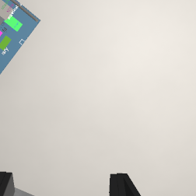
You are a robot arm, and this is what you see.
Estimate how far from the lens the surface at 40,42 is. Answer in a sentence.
The photo places the surface at 40,42 at a depth of 36.5 centimeters.
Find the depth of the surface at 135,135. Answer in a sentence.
The camera sees the surface at 135,135 at a depth of 42.0 centimeters.
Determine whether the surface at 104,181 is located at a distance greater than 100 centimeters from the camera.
No
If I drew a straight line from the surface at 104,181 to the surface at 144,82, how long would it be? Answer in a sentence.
The straight-line distance between the surface at 104,181 and the surface at 144,82 is 16.8 centimeters.
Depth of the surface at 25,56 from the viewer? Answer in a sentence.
The distance from the camera to the surface at 25,56 is 37.0 centimeters.
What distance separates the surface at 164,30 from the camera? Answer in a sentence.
The surface at 164,30 appears at a camera distance of 36.7 centimeters.
